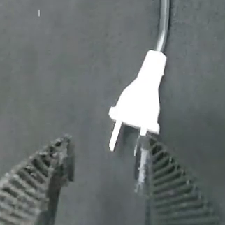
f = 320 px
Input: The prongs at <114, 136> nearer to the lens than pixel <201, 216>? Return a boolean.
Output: False
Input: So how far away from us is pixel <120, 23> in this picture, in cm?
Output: 16.1 cm
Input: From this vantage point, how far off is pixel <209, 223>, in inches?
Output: 3.5 in
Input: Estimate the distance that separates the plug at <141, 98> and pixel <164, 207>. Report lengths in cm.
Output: 7.5 cm
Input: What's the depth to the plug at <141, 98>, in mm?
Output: 159 mm
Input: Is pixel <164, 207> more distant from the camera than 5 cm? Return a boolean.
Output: True
